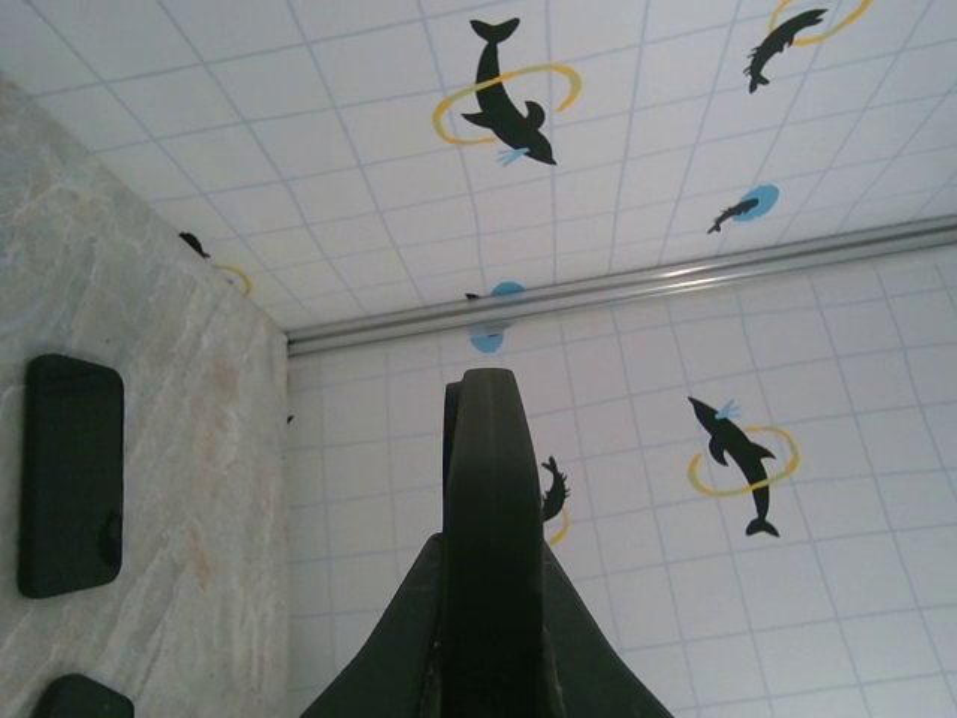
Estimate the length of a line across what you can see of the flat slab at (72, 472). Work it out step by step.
Physical size ~ 14.9 cm
Endpoints: (68, 593), (77, 360)
Apparent size = sqrt((77 - 68)**2 + (593 - 360)**2) = 233 px
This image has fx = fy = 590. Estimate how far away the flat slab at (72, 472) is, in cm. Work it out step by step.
Depth = focal length * physical size / apparent size = 590 * 14.9 / 233 = 37.7 cm
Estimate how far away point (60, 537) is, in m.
0.360
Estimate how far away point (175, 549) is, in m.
0.481
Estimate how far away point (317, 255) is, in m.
0.671
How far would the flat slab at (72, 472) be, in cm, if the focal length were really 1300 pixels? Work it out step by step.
Depth = focal length * physical size / apparent size = 1300 * 14.9 / 233 = 83.1 cm
